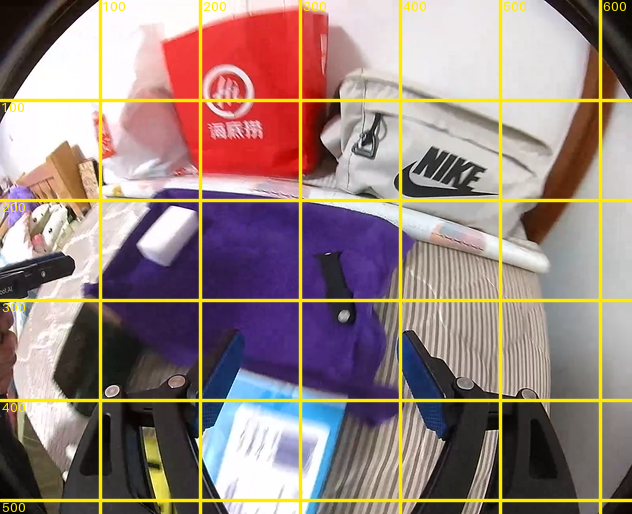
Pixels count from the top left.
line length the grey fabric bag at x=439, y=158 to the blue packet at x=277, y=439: 327 millimeters.
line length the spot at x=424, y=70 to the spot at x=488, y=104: 129 millimeters.
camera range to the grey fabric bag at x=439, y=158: 252 millimeters.
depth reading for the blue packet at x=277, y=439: 132 millimeters.
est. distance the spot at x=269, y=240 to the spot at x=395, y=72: 337 millimeters.
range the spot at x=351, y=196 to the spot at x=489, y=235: 202 millimeters.
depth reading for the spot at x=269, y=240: 300 millimeters.
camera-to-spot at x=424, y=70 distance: 268 millimeters.
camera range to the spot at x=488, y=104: 271 millimeters.
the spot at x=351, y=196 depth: 304 millimeters.
